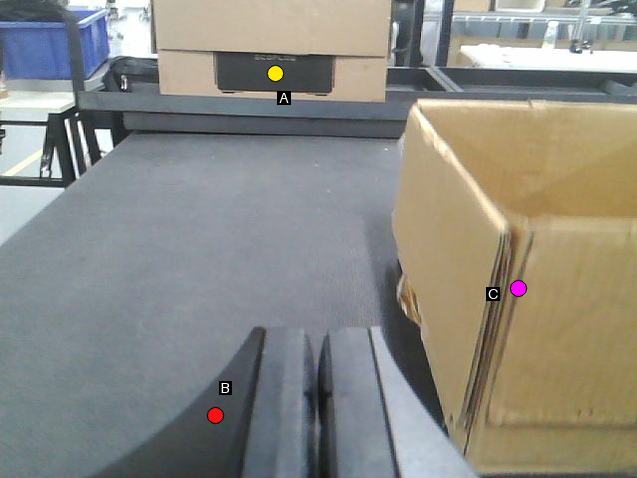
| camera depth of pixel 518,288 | 273 millimeters |
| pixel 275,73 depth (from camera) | 1029 millimeters |
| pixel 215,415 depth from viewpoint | 76 millimeters |
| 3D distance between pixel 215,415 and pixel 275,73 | 1011 millimeters |
